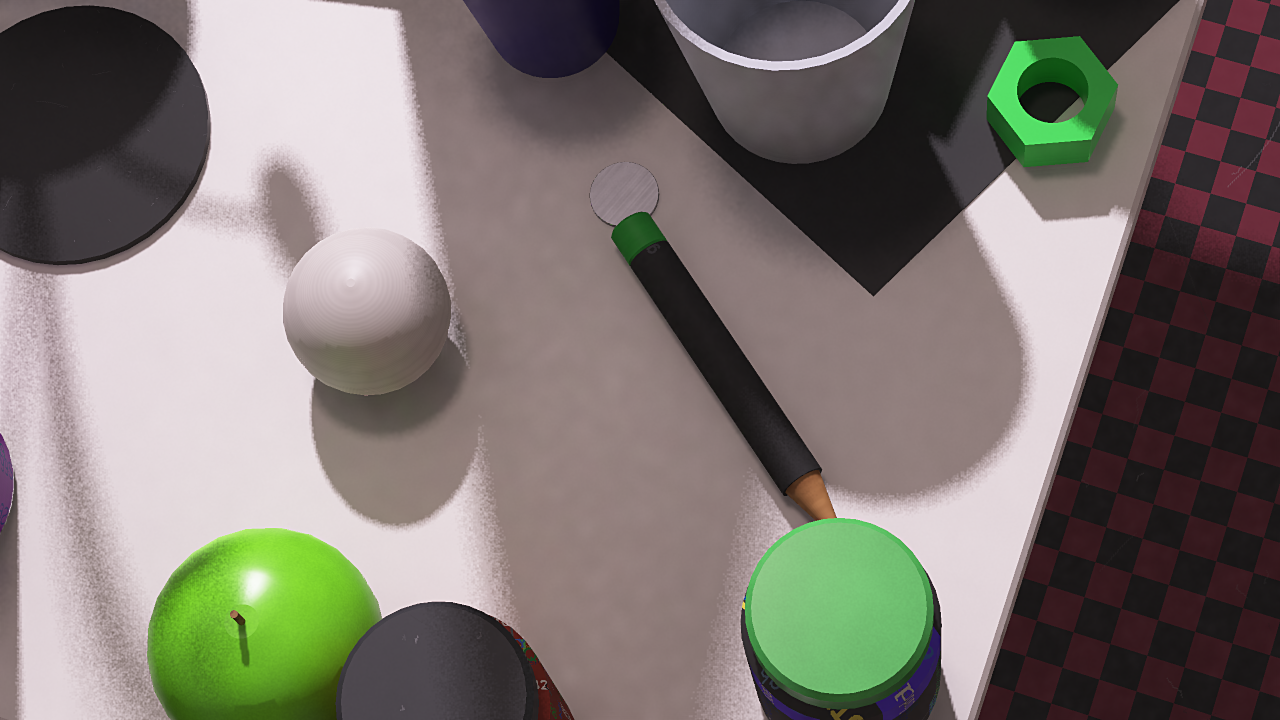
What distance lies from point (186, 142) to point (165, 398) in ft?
0.310

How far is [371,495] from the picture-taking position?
95.9 cm

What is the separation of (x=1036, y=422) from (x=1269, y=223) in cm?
71.8

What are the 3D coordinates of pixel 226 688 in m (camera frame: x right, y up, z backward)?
(-0.129, -0.102, -0.874)

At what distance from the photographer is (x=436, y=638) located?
833 mm

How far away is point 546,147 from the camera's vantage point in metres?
0.993

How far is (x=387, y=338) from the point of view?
92.4 centimetres

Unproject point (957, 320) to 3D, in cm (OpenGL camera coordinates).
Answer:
(10.8, 1.3, -95.8)

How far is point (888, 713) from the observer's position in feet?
2.775

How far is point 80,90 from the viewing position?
1013mm

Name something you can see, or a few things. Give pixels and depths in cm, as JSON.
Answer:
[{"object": "nut", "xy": [1059, 68], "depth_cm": 96.9}, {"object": "jar", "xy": [842, 626], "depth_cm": 83.0}]

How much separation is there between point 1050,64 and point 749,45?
0.348 ft

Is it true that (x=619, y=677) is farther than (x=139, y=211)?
No

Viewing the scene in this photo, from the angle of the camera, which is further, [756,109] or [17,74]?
[17,74]

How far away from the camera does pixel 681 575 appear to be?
93.9cm

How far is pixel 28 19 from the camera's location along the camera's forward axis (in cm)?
102.4
